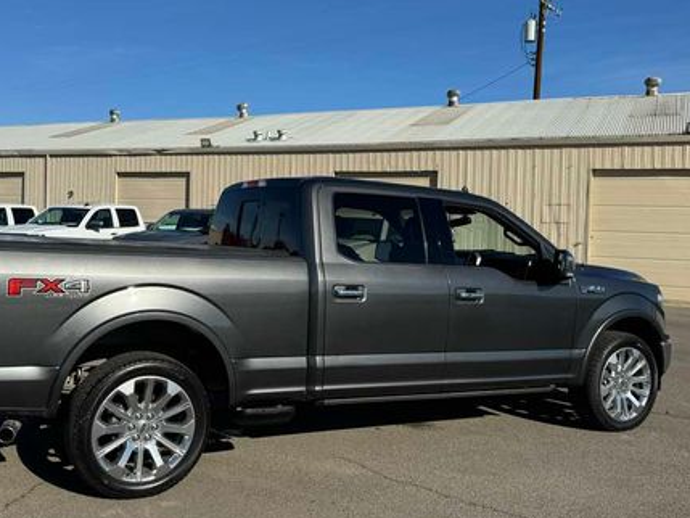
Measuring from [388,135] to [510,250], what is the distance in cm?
1568

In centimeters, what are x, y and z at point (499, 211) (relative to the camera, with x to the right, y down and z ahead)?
(115, -36, 613)

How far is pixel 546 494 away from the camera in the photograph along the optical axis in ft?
16.2

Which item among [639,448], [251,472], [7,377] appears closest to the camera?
[7,377]

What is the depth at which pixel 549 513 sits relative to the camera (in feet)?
15.2

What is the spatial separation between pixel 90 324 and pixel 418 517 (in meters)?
2.08

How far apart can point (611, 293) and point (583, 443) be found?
119 cm

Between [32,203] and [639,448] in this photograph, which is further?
[32,203]

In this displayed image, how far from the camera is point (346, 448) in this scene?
223 inches

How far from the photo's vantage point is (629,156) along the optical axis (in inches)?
702

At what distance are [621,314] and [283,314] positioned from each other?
3.01m

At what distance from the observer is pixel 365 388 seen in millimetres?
5243

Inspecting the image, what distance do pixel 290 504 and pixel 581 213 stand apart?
49.2ft

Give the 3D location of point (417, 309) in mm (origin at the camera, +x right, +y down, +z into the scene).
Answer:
(476, 335, 5399)

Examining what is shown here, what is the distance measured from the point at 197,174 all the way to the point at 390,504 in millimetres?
18695

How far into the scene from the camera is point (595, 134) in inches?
751

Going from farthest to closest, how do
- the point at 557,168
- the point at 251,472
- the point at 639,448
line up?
the point at 557,168
the point at 639,448
the point at 251,472

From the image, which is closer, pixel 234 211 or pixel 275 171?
pixel 234 211

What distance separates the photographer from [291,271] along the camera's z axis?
4944mm

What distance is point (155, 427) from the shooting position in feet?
14.9

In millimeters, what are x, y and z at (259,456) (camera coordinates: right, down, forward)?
(-575, 1322, 5402)

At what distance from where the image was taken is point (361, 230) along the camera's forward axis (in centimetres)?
539

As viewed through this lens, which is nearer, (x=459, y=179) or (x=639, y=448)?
(x=639, y=448)
